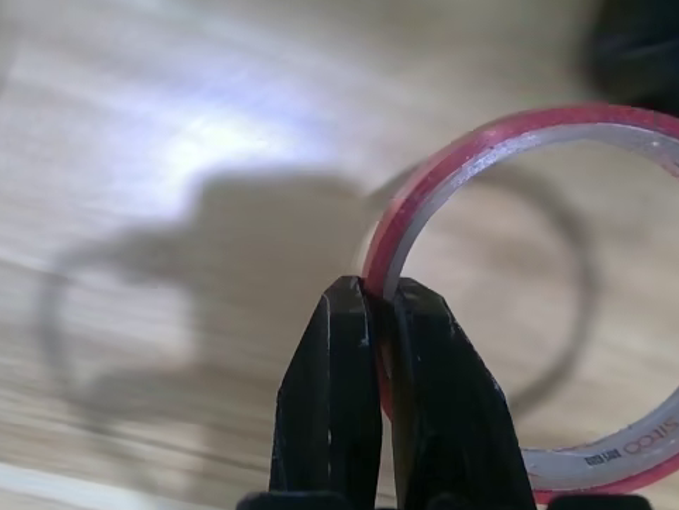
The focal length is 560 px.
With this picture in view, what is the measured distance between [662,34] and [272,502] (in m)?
0.148

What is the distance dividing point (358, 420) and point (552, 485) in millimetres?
82

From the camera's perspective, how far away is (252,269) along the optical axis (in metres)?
0.166

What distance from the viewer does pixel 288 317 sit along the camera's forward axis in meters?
0.169

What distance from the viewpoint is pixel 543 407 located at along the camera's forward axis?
0.606ft

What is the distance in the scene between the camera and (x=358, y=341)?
0.324 feet

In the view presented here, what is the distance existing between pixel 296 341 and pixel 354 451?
92 mm

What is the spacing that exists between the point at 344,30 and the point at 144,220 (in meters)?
0.081

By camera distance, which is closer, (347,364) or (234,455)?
(347,364)

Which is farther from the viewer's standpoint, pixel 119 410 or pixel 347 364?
pixel 119 410

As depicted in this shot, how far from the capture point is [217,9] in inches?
6.28

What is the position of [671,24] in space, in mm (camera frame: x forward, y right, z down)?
(143, 84, -58)

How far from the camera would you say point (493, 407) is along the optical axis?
0.085 meters

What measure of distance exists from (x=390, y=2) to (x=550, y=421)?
14.3 centimetres

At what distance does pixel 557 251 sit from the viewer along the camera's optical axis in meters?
0.180

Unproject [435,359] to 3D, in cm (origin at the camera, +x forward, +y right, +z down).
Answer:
(9.5, 1.6, 1.8)

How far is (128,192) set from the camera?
0.159 meters

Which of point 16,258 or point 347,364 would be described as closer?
point 347,364

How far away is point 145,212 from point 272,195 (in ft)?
0.121

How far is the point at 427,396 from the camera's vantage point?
3.41 inches

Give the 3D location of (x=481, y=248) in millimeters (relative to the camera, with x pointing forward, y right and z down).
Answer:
(176, 44, -2)
